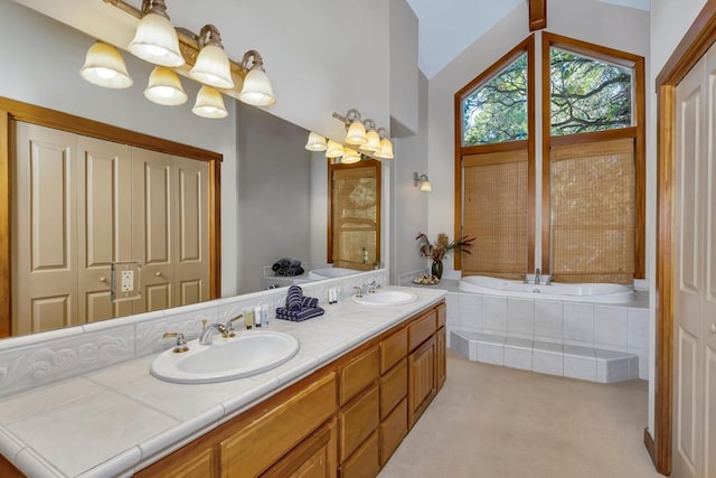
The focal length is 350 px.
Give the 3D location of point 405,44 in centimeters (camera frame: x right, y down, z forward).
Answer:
(46, -187, 339)

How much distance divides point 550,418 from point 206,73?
2.83m

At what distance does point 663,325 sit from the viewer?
177 cm

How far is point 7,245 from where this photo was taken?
3.20ft

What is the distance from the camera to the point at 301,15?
2090mm

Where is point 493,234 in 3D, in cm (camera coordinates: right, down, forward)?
(181, -6, 470)

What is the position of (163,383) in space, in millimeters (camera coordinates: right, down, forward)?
(-562, 418, 1022)

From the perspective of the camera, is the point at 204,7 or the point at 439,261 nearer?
the point at 204,7

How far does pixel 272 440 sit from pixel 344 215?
1.70 meters

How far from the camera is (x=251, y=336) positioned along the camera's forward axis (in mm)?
1433

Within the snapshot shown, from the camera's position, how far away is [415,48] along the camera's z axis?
143 inches

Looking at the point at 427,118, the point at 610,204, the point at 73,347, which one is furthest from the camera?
the point at 427,118

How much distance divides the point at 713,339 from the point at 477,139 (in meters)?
3.94

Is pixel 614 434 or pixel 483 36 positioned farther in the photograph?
pixel 483 36

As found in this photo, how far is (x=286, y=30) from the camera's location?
1985 mm

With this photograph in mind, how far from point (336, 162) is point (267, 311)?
1.19 meters

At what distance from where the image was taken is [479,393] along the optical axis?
2.73 m

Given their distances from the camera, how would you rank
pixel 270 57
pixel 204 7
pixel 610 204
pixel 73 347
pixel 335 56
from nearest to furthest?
pixel 73 347
pixel 204 7
pixel 270 57
pixel 335 56
pixel 610 204

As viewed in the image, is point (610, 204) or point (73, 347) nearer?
point (73, 347)

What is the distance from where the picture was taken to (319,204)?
2.31 meters

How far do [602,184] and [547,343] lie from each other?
2.08m

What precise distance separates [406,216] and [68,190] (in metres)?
3.55

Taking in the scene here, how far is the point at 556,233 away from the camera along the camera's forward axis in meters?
4.33
